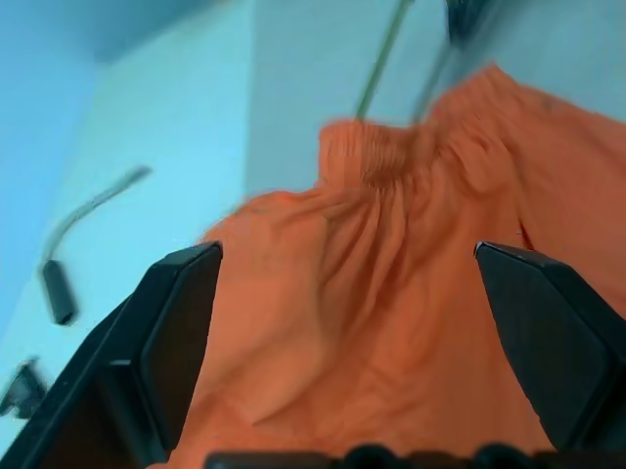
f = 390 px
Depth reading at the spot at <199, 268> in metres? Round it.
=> 0.09 m
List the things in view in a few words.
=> orange garment, black gripper fingers, cords, pale blue surface
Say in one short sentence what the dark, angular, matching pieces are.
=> They are the two fingers of the gripper.
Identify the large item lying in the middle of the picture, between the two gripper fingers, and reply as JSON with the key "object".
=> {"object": "orange fabric garment with a gathered elastic waistband"}
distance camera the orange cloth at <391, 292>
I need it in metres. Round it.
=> 0.27 m
